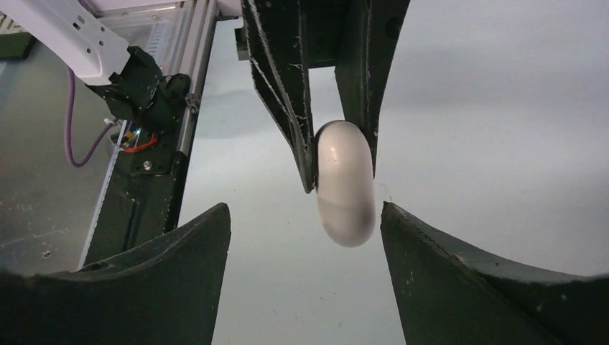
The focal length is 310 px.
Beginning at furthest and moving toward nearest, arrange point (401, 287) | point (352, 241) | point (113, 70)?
point (113, 70) > point (352, 241) > point (401, 287)

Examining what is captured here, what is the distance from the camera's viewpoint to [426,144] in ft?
1.498

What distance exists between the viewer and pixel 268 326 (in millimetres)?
391

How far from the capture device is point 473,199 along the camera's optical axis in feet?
1.362

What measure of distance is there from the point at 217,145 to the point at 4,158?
1.383ft

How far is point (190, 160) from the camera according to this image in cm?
50.6

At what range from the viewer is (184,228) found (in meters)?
0.107

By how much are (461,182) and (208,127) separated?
40.5 cm

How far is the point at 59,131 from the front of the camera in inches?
22.77

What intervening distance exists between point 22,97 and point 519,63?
3.068 ft

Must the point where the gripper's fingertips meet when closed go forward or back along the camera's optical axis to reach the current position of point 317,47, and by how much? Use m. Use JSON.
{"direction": "forward", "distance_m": 0.022}

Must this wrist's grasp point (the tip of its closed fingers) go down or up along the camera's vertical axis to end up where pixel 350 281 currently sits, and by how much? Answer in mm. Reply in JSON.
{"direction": "down", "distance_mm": 121}

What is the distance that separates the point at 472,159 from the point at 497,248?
12.4 centimetres

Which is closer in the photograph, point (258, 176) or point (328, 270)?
point (328, 270)

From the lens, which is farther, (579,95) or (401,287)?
(579,95)

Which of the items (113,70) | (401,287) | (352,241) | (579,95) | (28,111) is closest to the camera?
(401,287)

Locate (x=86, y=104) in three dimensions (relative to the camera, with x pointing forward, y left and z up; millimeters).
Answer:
(592, 427, 134)

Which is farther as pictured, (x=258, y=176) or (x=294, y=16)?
(x=258, y=176)

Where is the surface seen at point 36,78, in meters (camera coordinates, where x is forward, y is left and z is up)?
(0.645, 0.570, 0.201)

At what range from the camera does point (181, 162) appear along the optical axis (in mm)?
504

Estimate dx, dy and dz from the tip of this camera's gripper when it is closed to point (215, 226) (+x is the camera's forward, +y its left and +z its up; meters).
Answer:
(-0.029, 0.035, -0.003)

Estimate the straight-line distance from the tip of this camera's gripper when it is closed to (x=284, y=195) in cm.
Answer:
31.1

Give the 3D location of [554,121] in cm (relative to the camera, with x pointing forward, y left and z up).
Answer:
(44.2, -35.7, 7.5)

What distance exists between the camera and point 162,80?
0.568 metres

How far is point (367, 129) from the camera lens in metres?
0.154

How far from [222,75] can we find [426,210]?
0.419 m

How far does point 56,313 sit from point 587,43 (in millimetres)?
689
